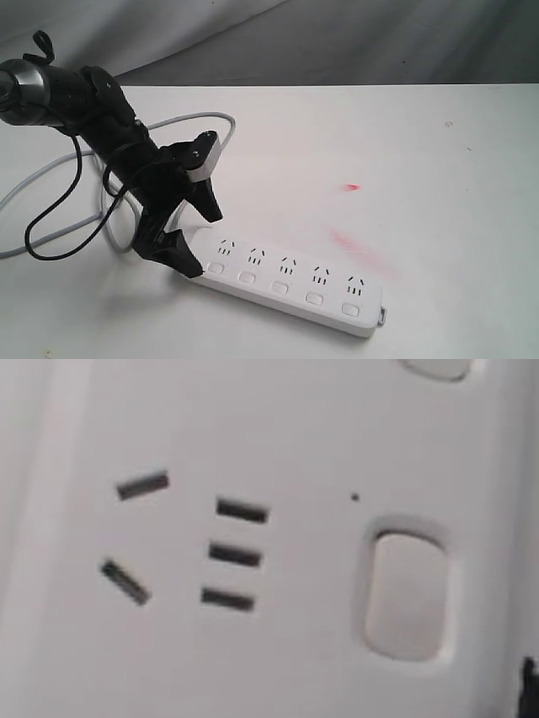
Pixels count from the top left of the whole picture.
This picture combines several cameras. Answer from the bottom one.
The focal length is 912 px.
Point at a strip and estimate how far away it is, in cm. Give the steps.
Location: (268, 614)
Endpoints: (29, 484), (511, 565)
Size in pixels = sqrt((511 - 29)**2 + (565 - 484)**2) = 489 px
Physical size ~ 7.2 cm
Distance = focal length * physical size / size in pixels = 912 * 7.2 / 489 = 13.4 cm
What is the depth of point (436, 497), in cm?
13.6
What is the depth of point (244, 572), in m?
0.13
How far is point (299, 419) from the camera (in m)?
0.13
